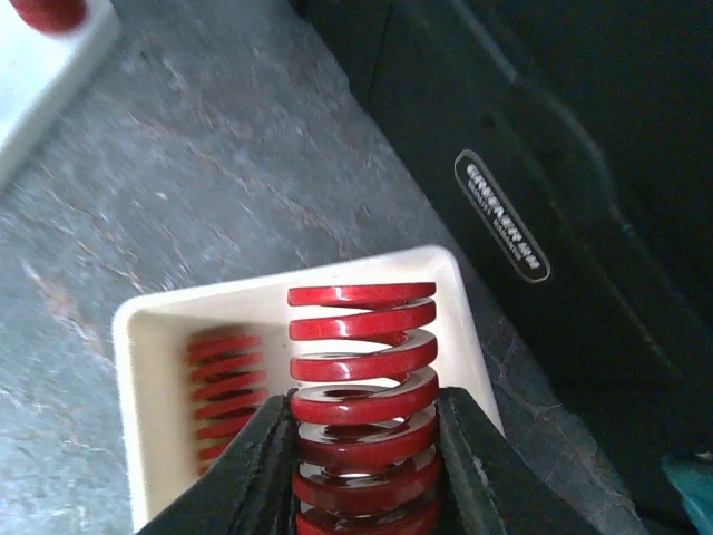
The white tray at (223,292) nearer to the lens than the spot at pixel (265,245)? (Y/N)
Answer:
Y
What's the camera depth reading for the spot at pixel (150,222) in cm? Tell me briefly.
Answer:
20.5 centimeters, roughly.
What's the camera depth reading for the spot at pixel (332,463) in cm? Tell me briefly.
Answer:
7.6 centimeters from the camera.
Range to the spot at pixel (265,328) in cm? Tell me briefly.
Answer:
Maybe 18.4 centimeters.
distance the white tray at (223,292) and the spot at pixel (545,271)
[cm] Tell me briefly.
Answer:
Around 11.8 centimeters, point to point.
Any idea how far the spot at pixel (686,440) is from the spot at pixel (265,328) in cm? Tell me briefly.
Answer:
Roughly 15.5 centimeters in a straight line.
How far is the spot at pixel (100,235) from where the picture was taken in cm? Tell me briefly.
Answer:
Estimated at 19.9 centimeters.
